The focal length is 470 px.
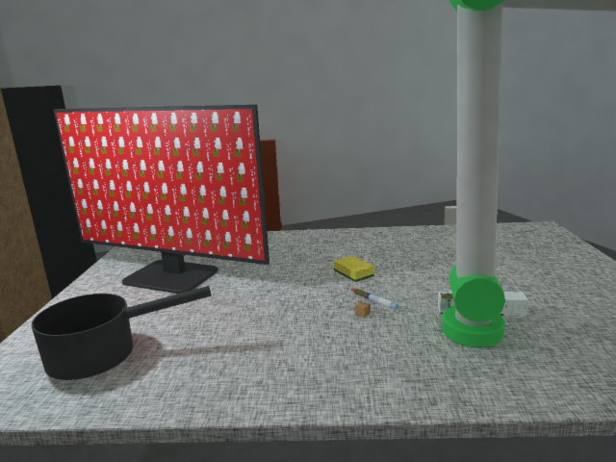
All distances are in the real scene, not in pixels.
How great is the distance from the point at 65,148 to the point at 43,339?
64.4 centimetres

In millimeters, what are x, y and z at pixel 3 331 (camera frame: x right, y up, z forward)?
(-1351, -446, 2087)

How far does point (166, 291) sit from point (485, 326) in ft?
2.508

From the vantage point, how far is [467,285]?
0.876m

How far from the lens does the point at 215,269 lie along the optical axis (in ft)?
4.287

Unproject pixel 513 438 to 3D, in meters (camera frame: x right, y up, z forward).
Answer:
(0.762, -0.769, 1.745)

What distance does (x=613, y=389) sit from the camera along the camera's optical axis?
774 mm

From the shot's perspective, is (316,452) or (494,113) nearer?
(494,113)

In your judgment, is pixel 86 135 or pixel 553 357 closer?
pixel 553 357

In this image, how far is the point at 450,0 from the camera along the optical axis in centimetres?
79.9

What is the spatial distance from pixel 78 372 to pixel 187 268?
497mm

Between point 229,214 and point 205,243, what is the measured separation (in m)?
0.117

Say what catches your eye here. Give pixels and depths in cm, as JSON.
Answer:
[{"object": "marker", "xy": [375, 298], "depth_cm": 109.6}, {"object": "monitor", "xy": [168, 186], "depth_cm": 119.8}, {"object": "sponge", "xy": [353, 269], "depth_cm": 121.9}, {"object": "pot", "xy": [96, 342], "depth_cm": 86.3}]

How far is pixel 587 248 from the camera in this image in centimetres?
135.2

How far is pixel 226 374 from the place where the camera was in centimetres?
86.1

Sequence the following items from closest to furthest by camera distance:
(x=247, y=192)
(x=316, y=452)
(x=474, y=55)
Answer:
(x=474, y=55)
(x=247, y=192)
(x=316, y=452)

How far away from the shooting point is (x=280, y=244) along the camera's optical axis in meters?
1.503

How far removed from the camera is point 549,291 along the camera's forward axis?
111.5 cm
